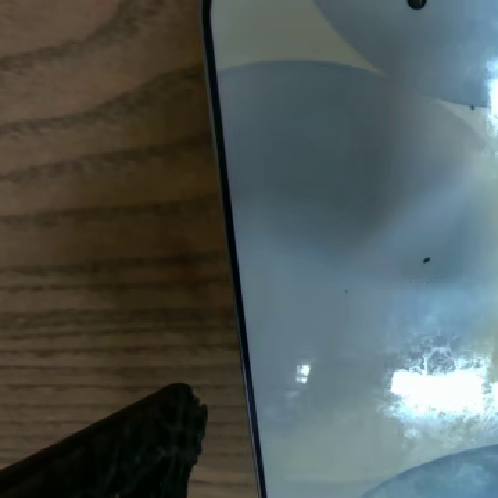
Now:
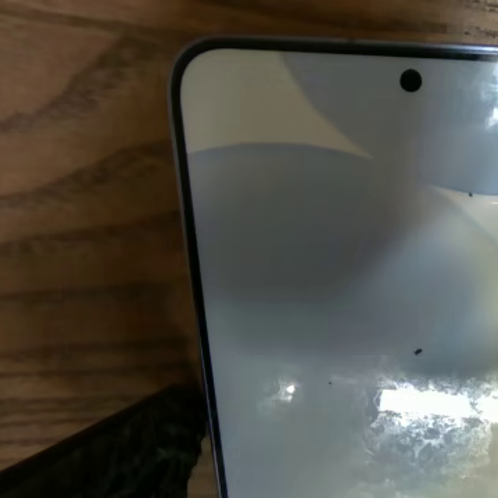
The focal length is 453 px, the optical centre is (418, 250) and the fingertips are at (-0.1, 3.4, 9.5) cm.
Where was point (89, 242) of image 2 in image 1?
[134, 161]
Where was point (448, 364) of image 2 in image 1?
[454, 273]
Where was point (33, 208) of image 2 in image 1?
[84, 130]
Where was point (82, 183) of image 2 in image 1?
[127, 106]
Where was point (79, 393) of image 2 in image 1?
[124, 305]
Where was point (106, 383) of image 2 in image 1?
[147, 297]
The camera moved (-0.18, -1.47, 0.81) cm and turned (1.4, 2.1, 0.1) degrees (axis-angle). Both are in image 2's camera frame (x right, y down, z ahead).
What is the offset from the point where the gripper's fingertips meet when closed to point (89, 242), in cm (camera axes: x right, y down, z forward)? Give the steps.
In image 1: (134, 161)
Lens distortion: small
Without the rotation = (134, 161) rotated by (-1.4, -2.1, -0.1) degrees = (112, 171)
Shift in y = 171 − 242 = -71 px
Pixels from centre = 171 − 250 = -79 px
Depth = (focal length × move down − pixels from centre × move ahead) ÷ shift = (453 × (-1.47) − (-79) × 0.81) ÷ (-71) = (-665.91 − (-63.99)) ÷ (-71) = -601.92 ÷ (-71) = 8.5 cm
Right of the camera ≈ -6.3 cm
Down from the camera ≈ -0.2 cm
Offset = (right, down, depth) − fingertips = (-6.3, -0.2, 8.5) − (-0.1, 3.4, 9.5) = (-6.2, -3.6, -1.0) cm
Between the fingers? no
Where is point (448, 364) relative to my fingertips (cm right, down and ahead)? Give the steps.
In image 1: (454, 273)
Lens distortion: small
Without the rotation = (454, 273) rotated by (-1.4, -2.1, -0.1) degrees = (437, 284)
Shift in y = 284 − 364 = -80 px
Pixels from centre = 284 − 250 = 34 px
Depth = (focal length × move down − pixels from centre × move ahead) ÷ shift = (453 × (-1.47) − 34 × 0.81) ÷ (-80) = (-665.91 − 27.54) ÷ (-80) = -693.45 ÷ (-80) = 8.7 cm
Right of the camera = (x − centre x) × depth ÷ focal length = (448 − 418) × 8.7 ÷ 453 = 0.6 cm
Down from the camera = (y − centre y) × depth ÷ focal length = (364 − 250) × 8.7 ÷ 453 = 2.2 cm
Offset = (right, down, depth) − fingertips = (0.6, 2.2, 8.7) − (-0.1, 3.4, 9.5) = (0.7, -1.2, -0.8) cm
Between the fingers? maybe
